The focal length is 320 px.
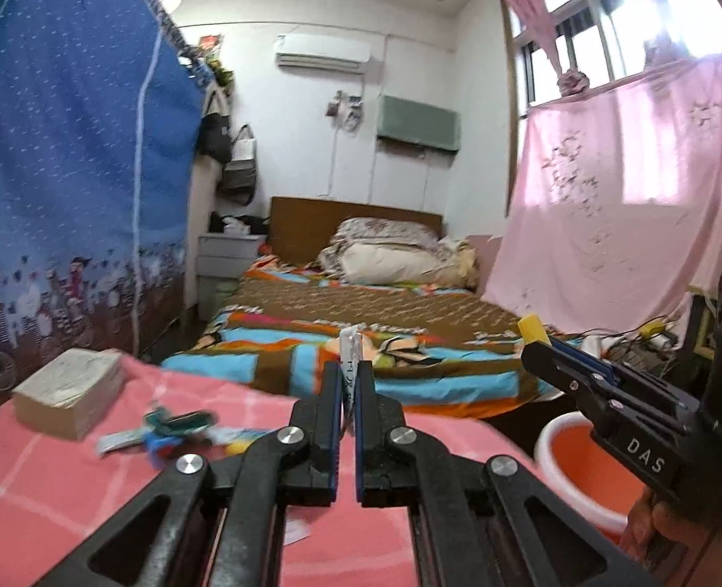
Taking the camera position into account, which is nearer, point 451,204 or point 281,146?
point 281,146

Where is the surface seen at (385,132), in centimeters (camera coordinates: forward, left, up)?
(242.0, -21.5, 131.7)

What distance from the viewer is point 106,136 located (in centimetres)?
66.5

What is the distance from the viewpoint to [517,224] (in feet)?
5.60

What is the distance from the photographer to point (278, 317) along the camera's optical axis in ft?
3.38

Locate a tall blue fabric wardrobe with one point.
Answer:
[62, 166]

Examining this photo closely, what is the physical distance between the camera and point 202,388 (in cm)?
32.3

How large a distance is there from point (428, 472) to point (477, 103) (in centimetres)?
276.6

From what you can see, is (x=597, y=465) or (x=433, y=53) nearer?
(x=597, y=465)

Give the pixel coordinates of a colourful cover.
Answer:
(352, 325)

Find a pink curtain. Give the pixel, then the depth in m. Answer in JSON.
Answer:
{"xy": [615, 193], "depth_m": 1.029}

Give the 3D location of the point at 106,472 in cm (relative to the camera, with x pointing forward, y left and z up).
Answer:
(16.3, 19.6, -14.1)

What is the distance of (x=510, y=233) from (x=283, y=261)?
5.253 feet

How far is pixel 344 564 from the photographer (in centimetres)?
14.5

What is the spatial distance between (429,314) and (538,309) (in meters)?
0.60

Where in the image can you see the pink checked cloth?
(62, 498)

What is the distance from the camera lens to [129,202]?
887 millimetres

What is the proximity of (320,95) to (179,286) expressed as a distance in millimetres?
1930

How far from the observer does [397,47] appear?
2.35 meters

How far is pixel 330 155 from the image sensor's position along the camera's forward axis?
2.47 m

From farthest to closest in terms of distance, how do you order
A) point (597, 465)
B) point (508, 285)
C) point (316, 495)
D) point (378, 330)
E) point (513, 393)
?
point (508, 285) > point (378, 330) > point (513, 393) > point (597, 465) > point (316, 495)
